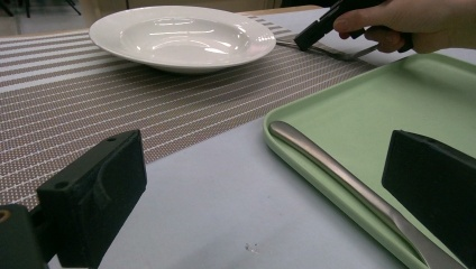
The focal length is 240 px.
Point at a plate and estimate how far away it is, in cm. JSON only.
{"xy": [182, 37], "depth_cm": 34.0}
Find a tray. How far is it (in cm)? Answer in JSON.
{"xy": [349, 107], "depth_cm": 25.2}
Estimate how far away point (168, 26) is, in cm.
34.1
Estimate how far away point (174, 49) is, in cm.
31.2
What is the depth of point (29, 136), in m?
0.18
